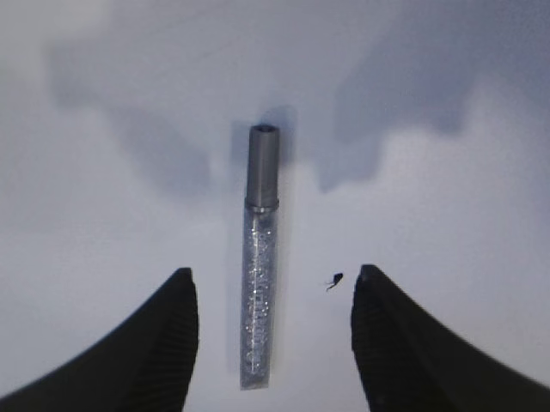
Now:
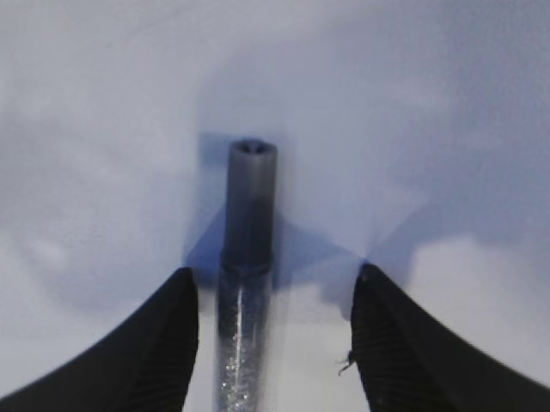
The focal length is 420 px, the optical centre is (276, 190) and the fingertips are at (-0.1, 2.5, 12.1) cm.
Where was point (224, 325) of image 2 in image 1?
[246, 246]
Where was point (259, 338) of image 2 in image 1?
[271, 256]
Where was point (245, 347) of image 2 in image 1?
[260, 261]
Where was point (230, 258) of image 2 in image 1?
[249, 201]
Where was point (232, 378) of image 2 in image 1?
[252, 284]
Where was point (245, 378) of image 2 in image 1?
[260, 284]
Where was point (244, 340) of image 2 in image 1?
[259, 256]
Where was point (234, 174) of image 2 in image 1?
[252, 145]
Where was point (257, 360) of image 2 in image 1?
[269, 273]
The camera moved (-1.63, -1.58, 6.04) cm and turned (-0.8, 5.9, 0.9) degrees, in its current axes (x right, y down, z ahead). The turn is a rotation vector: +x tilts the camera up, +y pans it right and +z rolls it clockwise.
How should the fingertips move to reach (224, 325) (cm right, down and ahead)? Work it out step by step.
Same point in image 1: (246, 246)
Lens distortion: small
Corrected for the turn = (246, 246) rotated by (0.8, -5.9, -0.9) degrees = (203, 242)
Disparity in y = 242 − 325 = -83 px
Pixels from centre = 242 − 190 = 52 px
Depth = (focal length × move down − pixels from centre × move ahead) ÷ disparity = (420 × (-1.58) − 52 × 6.04) ÷ (-83) = (-663.6 − 314.08) ÷ (-83) = -977.68 ÷ (-83) = 11.8 cm
Right of the camera = (x − centre x) × depth ÷ focal length = (224 − 276) × 11.8 ÷ 420 = -1.5 cm
Down from the camera = (y − centre y) × depth ÷ focal length = (325 − 190) × 11.8 ÷ 420 = 3.8 cm
From the fingertips = (right, down, depth) − fingertips = (-1.5, 3.8, 11.8) − (-0.1, 2.5, 12.1) = (-1.4, 1.3, -0.3) cm
If I closed now, would that point be between the fingertips? maybe
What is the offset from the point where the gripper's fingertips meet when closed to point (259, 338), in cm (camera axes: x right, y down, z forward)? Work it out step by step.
Same point in image 1: (271, 256)
Lens distortion: small
Corrected for the turn = (271, 256) rotated by (0.8, -5.9, -0.9) degrees = (229, 251)
Disparity in y = 251 − 338 = -87 px
Pixels from centre = 251 − 190 = 61 px
Depth = (focal length × move down − pixels from centre × move ahead) ÷ disparity = (420 × (-1.58) − 61 × 6.04) ÷ (-87) = (-663.6 − 368.44) ÷ (-87) = -1032.04 ÷ (-87) = 11.9 cm
Right of the camera = (x − centre x) × depth ÷ focal length = (259 − 276) × 11.9 ÷ 420 = -0.5 cm
Down from the camera = (y − centre y) × depth ÷ focal length = (338 − 190) × 11.9 ÷ 420 = 4.2 cm
From the fingertips = (right, down, depth) − fingertips = (-0.5, 4.2, 11.9) − (-0.1, 2.5, 12.1) = (-0.4, 1.7, -0.2) cm
If I closed now, would that point be between the fingertips? maybe
